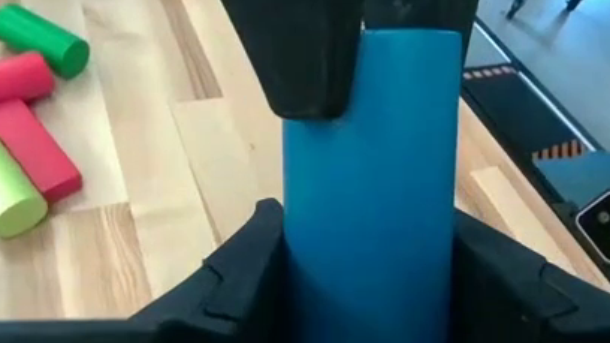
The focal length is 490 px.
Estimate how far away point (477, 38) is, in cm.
218.5
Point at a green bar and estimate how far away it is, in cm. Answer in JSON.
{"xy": [29, 33], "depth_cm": 33.6}
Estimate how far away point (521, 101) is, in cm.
194.1
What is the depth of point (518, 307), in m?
0.064
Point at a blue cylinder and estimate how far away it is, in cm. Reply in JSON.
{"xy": [368, 161], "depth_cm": 7.4}
